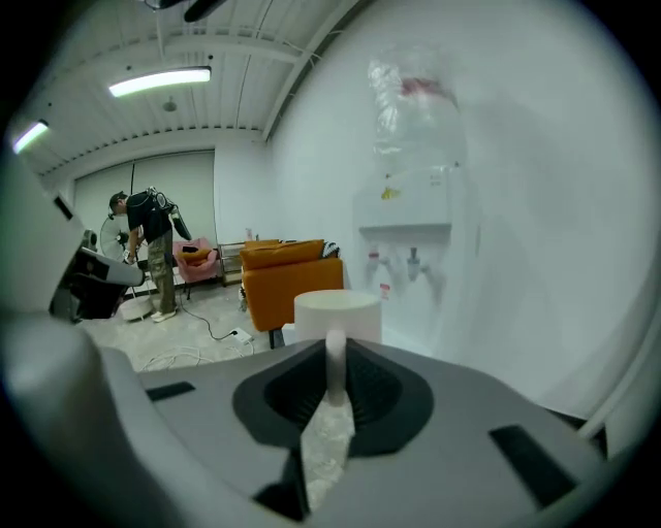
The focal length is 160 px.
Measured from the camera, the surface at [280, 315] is 95.2 cm away.
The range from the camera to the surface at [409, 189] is 27.1 cm.
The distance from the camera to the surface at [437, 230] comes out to 25.3 cm.
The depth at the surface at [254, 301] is 84.7 cm.
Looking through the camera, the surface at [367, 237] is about 41.6 cm away.
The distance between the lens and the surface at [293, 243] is 97.9 cm.
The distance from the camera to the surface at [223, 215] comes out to 240.3 cm.
